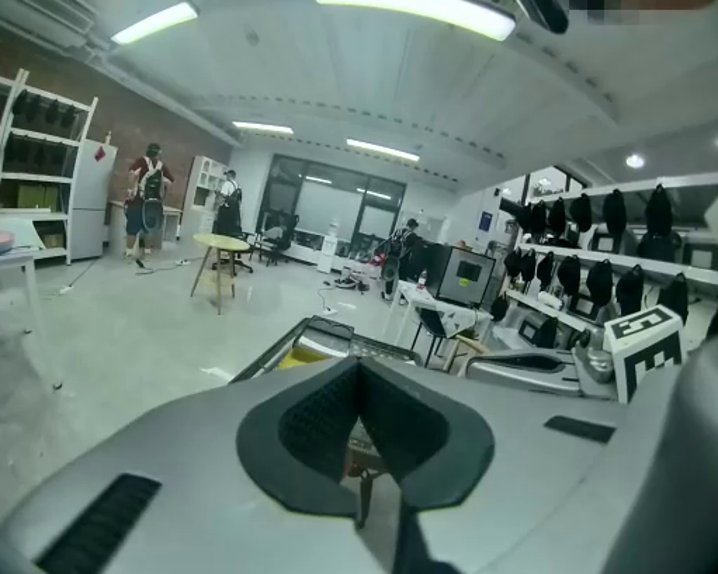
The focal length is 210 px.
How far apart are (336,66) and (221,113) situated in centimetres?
303.7

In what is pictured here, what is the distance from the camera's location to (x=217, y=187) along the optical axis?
13.598ft

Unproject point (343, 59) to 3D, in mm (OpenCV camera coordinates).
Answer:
(-154, -2362, 1480)

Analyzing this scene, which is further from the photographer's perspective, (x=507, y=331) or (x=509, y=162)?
(x=509, y=162)

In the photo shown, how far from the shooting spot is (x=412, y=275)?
91.40 inches

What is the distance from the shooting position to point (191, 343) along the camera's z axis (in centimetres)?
144.6

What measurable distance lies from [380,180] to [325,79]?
296.7 centimetres

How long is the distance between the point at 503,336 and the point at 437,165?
11.984ft

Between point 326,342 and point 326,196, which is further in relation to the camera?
point 326,196

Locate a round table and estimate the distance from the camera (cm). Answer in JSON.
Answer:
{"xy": [219, 251], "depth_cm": 188.3}

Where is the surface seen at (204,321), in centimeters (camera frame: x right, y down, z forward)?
(-146.5, 36.7, 177.1)

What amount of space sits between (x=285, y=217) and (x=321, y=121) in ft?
7.873

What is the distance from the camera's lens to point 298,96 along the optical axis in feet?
7.582

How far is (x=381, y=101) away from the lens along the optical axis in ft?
7.099

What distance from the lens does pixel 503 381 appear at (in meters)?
0.159

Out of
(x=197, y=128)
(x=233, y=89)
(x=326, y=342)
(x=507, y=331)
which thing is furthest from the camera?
(x=197, y=128)

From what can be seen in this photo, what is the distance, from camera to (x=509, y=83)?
3.952 ft

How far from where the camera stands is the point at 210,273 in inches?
105.84

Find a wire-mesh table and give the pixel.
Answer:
[381, 349]
